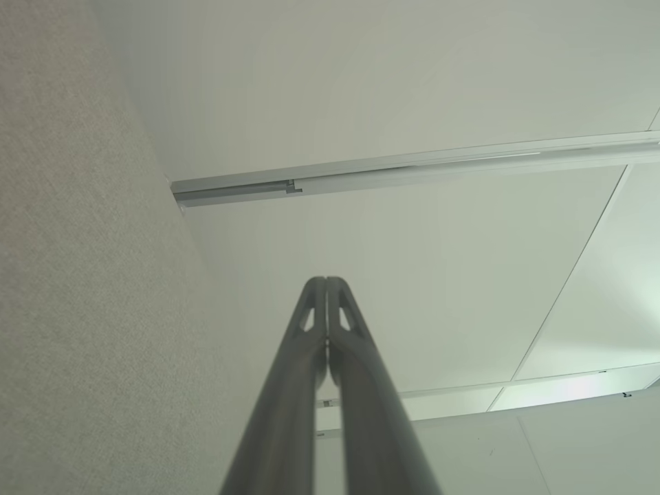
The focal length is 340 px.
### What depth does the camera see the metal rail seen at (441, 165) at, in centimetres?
69.9

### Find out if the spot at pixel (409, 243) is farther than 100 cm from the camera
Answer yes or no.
no

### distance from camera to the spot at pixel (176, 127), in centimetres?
60.4

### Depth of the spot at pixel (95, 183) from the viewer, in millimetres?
235

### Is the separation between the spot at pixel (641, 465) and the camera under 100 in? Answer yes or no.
yes

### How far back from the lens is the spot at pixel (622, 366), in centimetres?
130.2

